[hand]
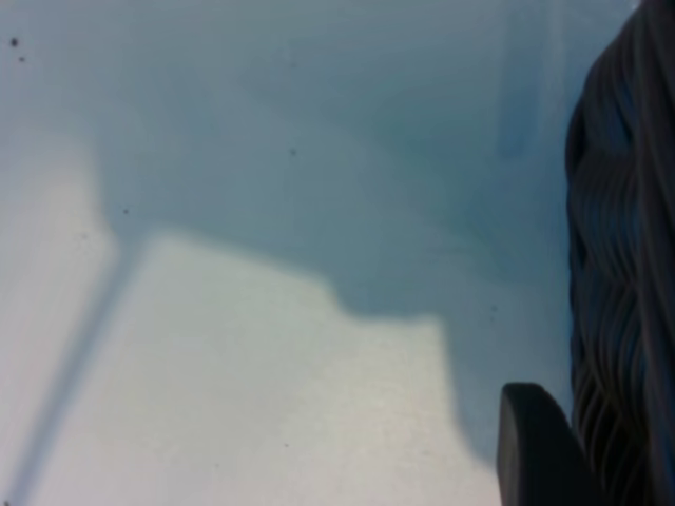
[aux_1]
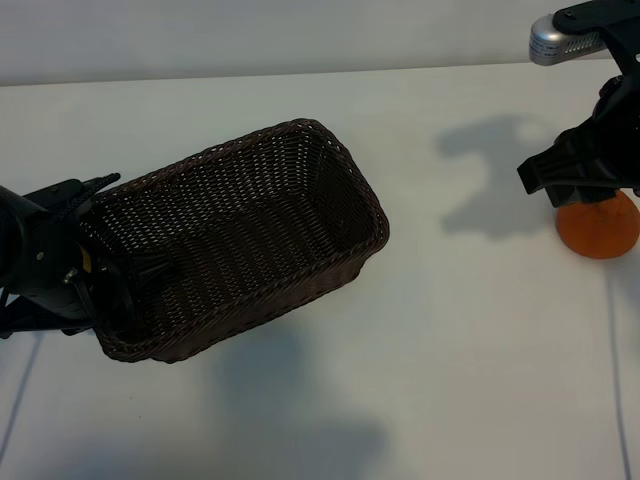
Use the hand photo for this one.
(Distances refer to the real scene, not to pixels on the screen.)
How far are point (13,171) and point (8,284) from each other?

0.03 m.

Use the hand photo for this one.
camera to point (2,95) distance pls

0.13 m.

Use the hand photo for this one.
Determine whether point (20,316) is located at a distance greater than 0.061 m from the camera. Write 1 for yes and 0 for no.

1

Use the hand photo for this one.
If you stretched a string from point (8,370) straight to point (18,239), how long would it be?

0.03 m.

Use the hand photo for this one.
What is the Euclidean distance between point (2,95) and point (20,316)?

0.05 m.

